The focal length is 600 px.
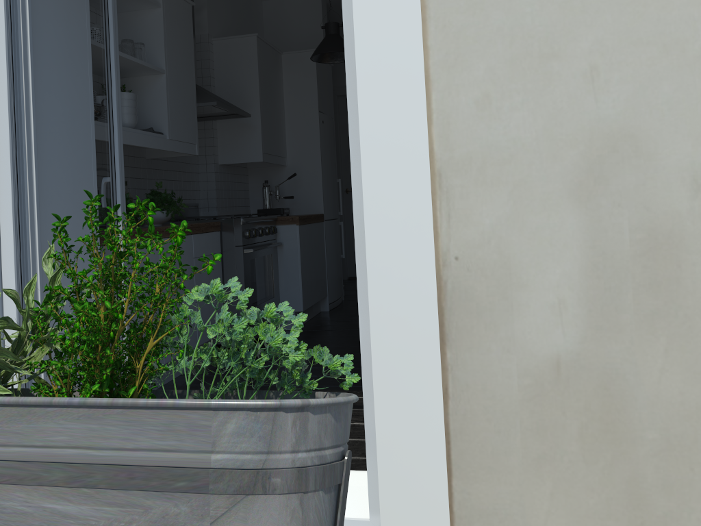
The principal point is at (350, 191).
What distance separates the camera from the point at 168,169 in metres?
4.41

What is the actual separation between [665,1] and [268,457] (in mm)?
1305

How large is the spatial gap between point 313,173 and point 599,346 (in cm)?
422

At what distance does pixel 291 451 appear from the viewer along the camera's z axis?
0.49m

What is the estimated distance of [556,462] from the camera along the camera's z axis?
1.37 m

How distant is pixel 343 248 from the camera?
5968 mm

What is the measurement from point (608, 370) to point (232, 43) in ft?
13.9

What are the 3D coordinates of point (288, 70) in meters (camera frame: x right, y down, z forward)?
(-0.57, -1.11, 5.51)

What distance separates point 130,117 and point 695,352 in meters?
2.92

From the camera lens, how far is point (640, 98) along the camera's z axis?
134cm

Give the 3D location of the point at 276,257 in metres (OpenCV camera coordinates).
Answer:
(-0.57, 0.52, 4.67)

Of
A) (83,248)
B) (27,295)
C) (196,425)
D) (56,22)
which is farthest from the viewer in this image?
(56,22)

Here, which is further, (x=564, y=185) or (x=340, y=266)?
(x=340, y=266)

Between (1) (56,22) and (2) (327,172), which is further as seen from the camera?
(1) (56,22)

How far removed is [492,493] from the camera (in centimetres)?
140

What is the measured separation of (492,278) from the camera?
4.60ft

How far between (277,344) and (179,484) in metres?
0.14

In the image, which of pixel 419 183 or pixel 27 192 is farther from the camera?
pixel 27 192

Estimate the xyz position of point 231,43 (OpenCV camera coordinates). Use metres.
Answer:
(-0.97, -1.21, 4.94)

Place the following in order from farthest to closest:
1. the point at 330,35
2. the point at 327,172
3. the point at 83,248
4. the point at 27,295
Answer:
the point at 83,248 > the point at 327,172 > the point at 330,35 > the point at 27,295

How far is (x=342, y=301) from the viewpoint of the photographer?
592cm

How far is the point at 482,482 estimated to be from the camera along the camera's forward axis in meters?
1.40

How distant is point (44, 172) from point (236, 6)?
715 cm
